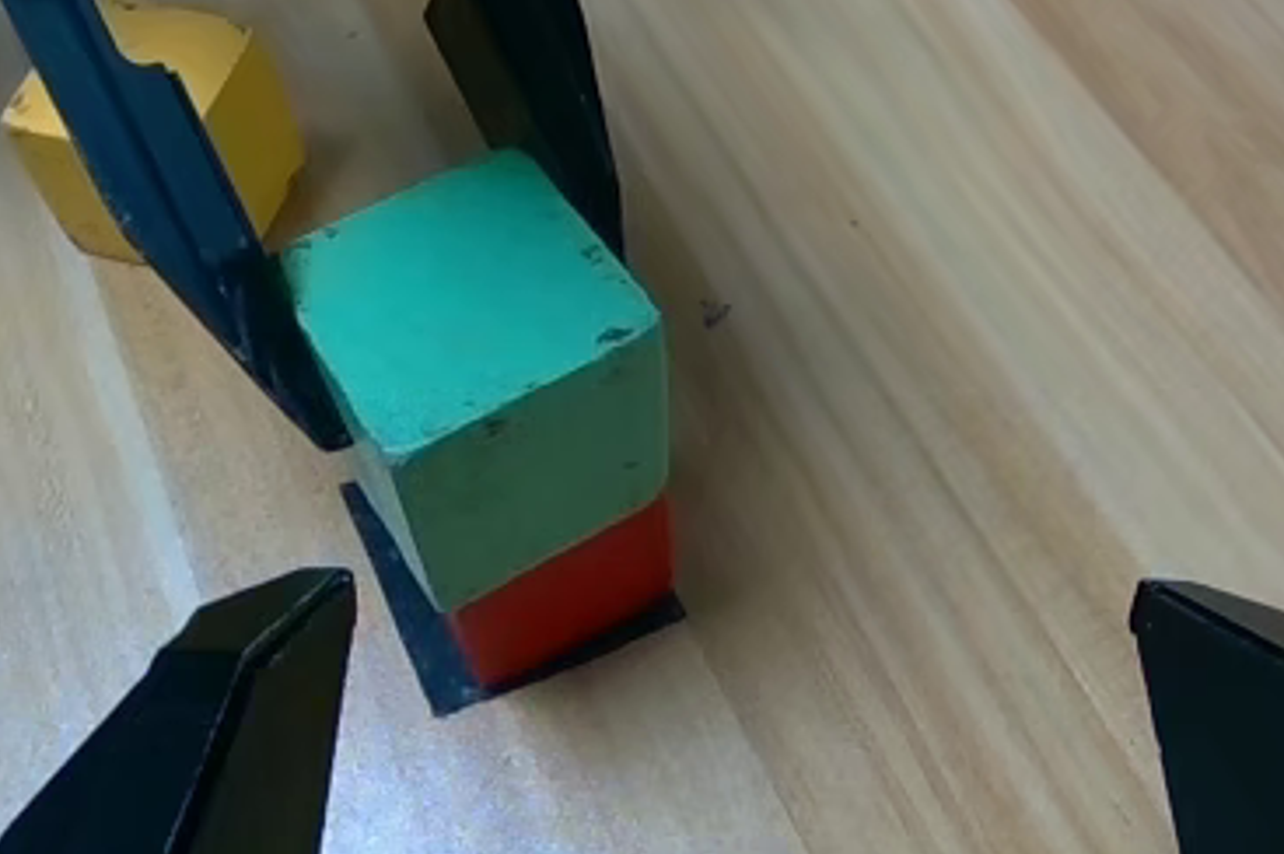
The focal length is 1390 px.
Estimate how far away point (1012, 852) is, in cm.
23.0
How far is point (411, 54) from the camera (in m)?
0.329
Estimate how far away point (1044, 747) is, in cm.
23.9
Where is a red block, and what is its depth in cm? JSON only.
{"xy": [572, 593], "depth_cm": 23.8}
